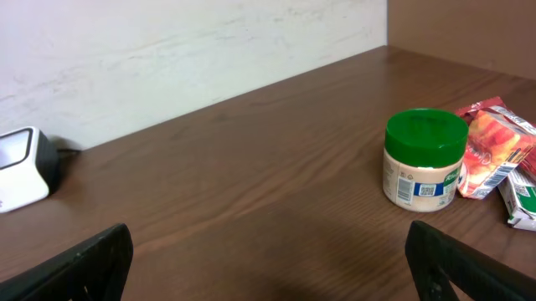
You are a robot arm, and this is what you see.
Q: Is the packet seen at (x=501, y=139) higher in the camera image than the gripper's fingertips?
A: yes
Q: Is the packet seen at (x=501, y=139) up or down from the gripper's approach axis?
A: down
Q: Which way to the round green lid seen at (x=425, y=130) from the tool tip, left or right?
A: right
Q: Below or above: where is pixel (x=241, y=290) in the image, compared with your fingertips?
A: below
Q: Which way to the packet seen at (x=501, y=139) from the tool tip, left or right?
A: right
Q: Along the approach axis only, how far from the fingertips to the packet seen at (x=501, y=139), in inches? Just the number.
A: 6.0
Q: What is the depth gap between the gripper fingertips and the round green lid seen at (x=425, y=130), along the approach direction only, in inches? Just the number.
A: 6.1
